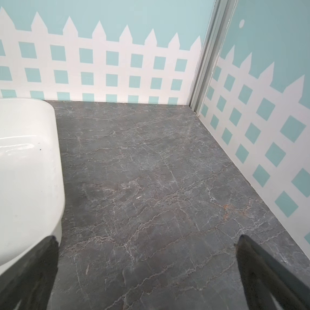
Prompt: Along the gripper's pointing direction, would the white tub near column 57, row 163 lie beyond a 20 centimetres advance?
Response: No

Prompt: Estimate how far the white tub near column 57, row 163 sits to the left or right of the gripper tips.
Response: 9.2 centimetres to the left

